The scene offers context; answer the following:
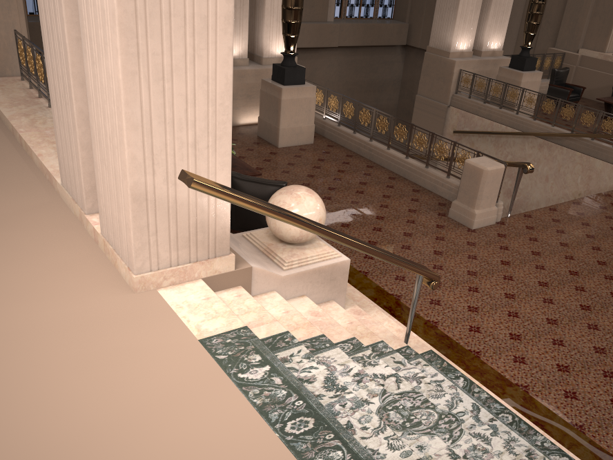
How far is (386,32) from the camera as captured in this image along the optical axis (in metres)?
20.8

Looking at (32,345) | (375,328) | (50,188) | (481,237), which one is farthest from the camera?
(481,237)

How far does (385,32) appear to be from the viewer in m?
20.8

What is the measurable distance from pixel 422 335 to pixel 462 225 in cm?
277

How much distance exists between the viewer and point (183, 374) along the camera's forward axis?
333cm

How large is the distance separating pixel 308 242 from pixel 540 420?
7.70 ft

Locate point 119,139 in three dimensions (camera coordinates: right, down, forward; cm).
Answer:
(-112, -53, 373)

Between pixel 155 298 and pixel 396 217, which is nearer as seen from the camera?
pixel 155 298

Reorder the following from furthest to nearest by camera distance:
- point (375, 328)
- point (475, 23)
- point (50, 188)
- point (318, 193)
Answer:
point (475, 23) → point (318, 193) → point (50, 188) → point (375, 328)

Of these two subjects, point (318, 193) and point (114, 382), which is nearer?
point (114, 382)

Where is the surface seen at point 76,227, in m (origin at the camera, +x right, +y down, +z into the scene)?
(-1.81, -0.01, 4.84)

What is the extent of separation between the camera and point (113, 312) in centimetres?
382

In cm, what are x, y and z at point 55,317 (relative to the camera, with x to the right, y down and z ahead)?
(-154, 54, 373)

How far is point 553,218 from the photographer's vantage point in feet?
27.6

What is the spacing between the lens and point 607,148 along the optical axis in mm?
11053

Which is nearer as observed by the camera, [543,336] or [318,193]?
[543,336]

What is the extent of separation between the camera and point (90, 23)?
3738mm

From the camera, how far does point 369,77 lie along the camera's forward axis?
21.9 m

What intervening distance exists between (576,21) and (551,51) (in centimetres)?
91

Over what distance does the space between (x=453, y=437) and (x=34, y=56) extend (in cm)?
650

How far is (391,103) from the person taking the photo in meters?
22.9

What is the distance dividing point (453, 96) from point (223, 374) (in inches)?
465

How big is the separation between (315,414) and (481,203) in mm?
5291
